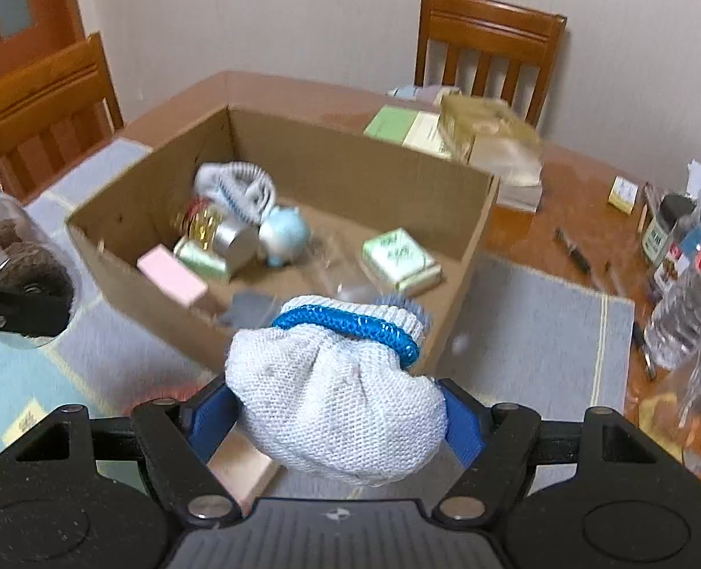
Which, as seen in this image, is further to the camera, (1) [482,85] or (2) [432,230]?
(1) [482,85]

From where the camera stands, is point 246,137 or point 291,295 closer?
point 291,295

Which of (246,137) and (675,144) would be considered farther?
(675,144)

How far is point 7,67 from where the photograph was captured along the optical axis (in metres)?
1.275

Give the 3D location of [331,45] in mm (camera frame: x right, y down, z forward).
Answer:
(-56, -755, 1199)

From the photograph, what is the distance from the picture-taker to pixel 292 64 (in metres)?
1.306

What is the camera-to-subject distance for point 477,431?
3.91 inches

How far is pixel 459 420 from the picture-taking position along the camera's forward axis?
11.1cm

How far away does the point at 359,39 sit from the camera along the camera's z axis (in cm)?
114.8

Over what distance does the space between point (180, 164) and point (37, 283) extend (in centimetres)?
27.0

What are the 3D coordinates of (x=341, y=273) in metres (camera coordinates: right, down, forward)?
(-0.009, -0.010, 0.393)

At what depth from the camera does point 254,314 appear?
1.009 feet

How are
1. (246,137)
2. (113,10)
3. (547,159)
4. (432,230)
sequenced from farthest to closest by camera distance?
(113,10) → (547,159) → (246,137) → (432,230)

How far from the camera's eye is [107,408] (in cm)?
29.4

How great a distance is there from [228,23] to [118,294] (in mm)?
1378

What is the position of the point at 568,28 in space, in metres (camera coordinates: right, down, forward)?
(0.568, -0.660, 0.854)

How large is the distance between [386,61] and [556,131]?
543 mm

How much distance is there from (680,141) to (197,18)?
65.44 inches

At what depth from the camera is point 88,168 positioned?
527 millimetres

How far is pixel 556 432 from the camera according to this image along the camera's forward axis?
85 mm

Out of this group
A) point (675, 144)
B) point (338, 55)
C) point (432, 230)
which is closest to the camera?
point (432, 230)

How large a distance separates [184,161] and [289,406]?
1.146ft

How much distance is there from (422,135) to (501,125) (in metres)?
0.126
